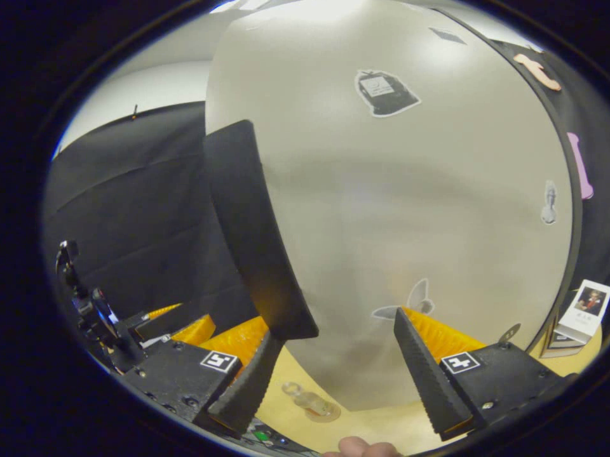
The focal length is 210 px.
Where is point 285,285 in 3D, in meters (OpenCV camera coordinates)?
(-0.012, 0.036, 0.109)

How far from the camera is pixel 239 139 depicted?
0.10 metres

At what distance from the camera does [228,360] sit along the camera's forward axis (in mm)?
72

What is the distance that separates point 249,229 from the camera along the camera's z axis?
0.346ft

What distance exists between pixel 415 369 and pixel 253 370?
0.295 feet

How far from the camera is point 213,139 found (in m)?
0.10

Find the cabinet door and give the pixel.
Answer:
(393, 190)

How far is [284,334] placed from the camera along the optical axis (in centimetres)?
11.7

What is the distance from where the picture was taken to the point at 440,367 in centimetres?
5.5

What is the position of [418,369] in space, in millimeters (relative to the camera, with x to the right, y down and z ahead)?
(56, 88, 71)

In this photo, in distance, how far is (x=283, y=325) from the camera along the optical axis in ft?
0.38

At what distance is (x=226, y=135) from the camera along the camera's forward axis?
0.10 meters
